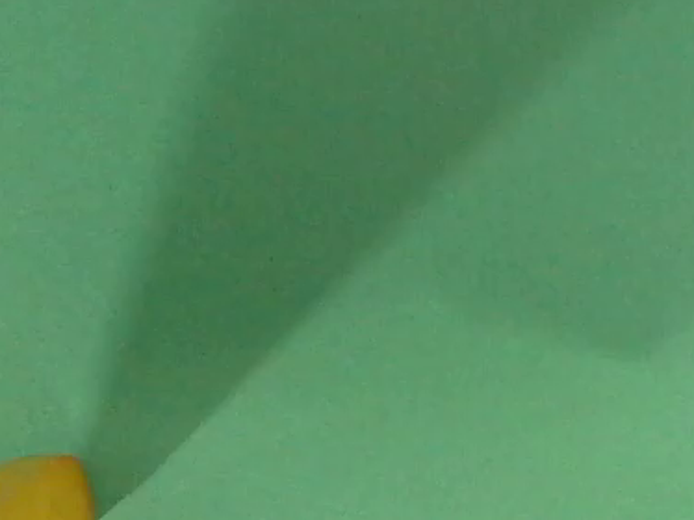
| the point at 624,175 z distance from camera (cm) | 9.9 |
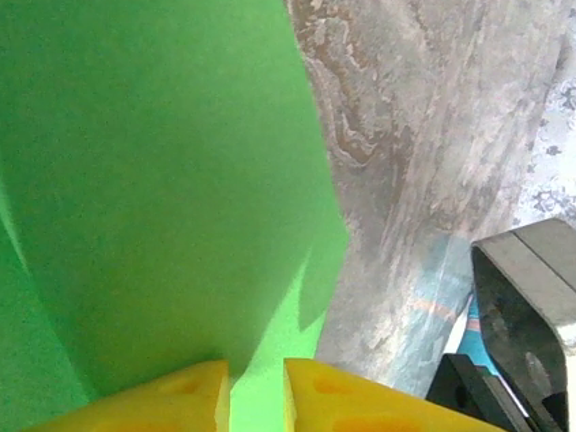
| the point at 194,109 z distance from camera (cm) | 7.9 |
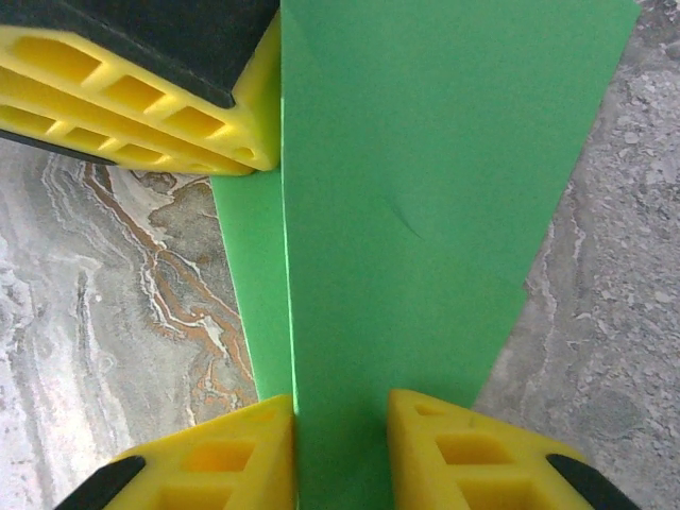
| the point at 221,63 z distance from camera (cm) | 6.8 |
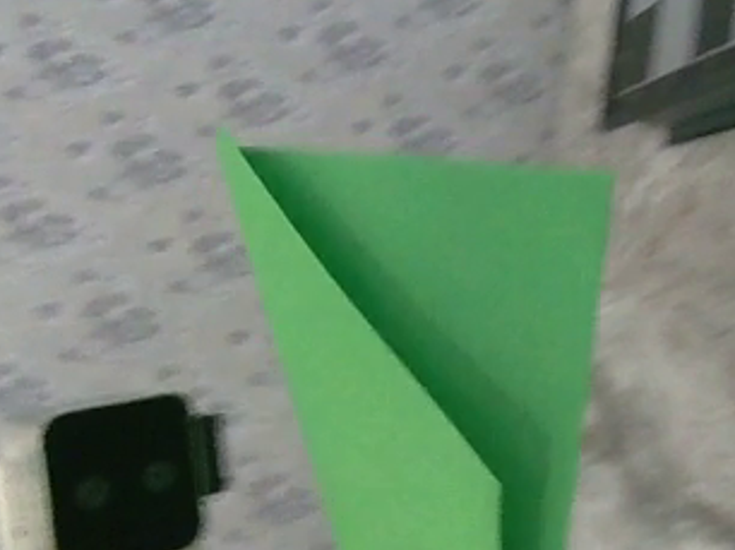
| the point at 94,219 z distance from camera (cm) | 70.5 |
